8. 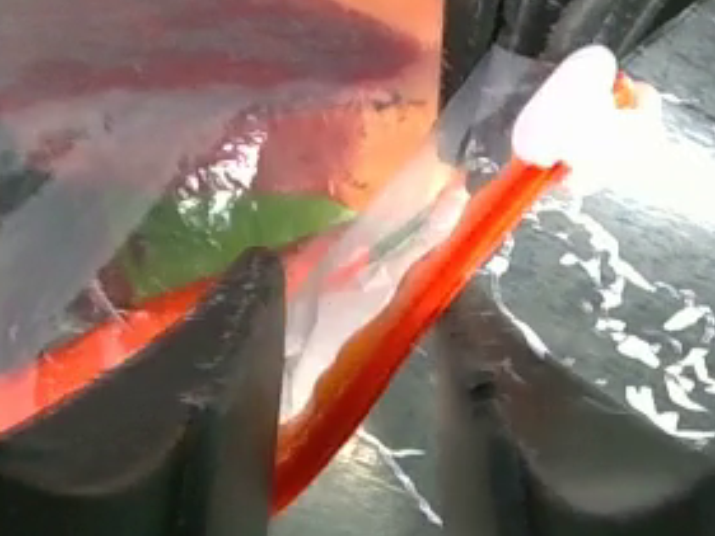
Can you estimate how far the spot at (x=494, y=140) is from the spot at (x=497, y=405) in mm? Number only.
47

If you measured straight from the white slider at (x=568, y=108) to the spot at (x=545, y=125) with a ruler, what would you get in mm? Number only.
3

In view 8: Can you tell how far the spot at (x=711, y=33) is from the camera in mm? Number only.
346

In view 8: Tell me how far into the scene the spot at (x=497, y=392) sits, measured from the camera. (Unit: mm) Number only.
98

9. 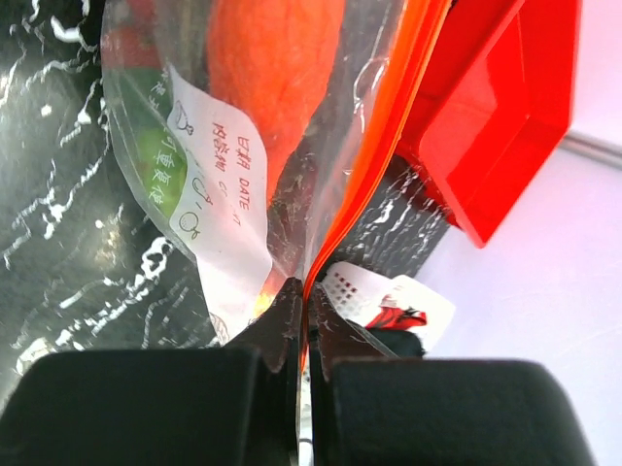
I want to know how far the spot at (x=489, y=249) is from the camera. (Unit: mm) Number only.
781

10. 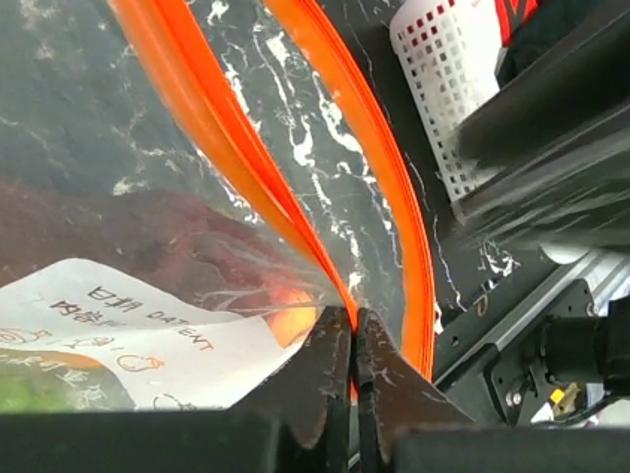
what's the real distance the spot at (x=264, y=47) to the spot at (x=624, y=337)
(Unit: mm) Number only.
368

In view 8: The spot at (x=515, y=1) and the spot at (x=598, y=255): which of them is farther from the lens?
spot at (x=598, y=255)

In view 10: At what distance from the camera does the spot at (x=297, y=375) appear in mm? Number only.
101

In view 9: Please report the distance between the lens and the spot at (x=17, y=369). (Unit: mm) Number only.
309

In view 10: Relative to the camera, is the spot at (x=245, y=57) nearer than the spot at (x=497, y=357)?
yep

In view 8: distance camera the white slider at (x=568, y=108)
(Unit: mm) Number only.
110

